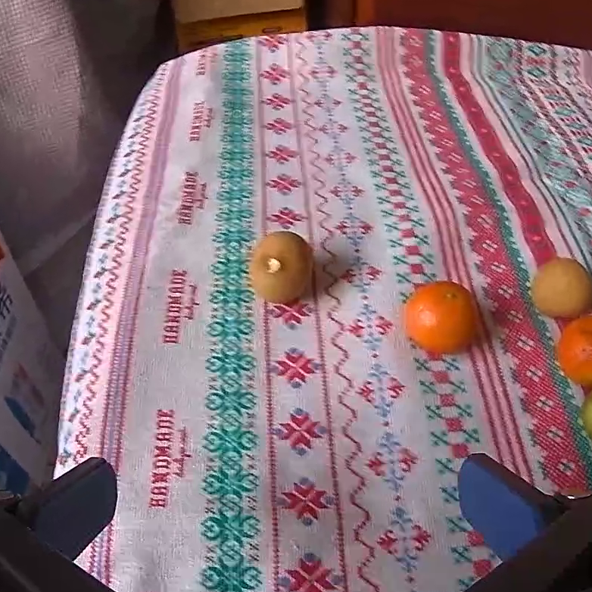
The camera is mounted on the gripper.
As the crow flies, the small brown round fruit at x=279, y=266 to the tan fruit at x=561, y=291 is 0.122 m.
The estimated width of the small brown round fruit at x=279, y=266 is 0.026 m.
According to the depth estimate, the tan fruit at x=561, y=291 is 0.225 m from the camera.
